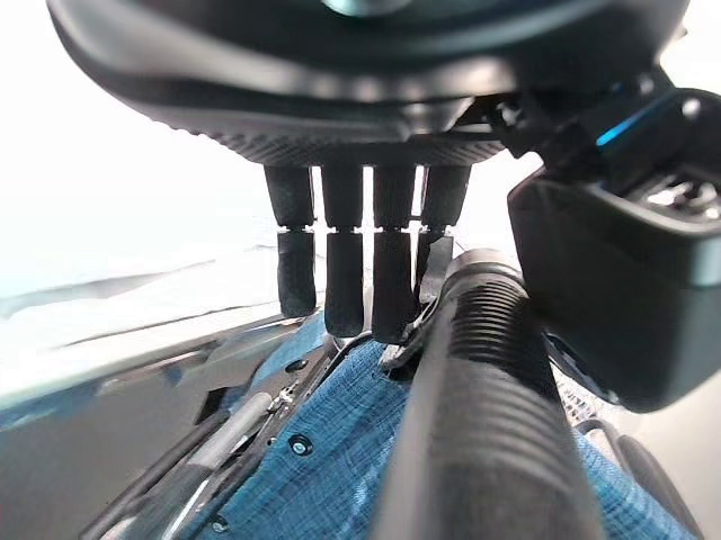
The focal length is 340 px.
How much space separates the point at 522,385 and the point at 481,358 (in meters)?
0.01

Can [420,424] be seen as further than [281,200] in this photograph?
No

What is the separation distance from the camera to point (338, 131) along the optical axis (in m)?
0.07

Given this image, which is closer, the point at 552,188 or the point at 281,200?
the point at 552,188

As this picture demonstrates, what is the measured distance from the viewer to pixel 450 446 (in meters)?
0.07

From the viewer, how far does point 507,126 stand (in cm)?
7.4

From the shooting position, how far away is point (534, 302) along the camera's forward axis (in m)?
0.10

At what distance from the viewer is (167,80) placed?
6.1 centimetres

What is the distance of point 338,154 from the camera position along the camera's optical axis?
90mm

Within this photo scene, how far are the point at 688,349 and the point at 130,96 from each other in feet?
0.41

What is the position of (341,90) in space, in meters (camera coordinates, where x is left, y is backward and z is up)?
(0.006, -0.063, 0.036)

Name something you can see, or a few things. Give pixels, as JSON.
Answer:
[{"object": "ribbed push handles", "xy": [484, 428]}]

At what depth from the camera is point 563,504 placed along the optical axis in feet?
0.19

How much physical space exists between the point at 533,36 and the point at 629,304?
2.25 inches

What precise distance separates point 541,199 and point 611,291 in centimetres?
2.6

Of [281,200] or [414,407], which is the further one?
[281,200]

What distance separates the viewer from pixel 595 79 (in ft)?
0.21

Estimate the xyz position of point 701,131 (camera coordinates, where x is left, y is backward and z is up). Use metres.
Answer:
(-0.059, -0.062, 0.028)
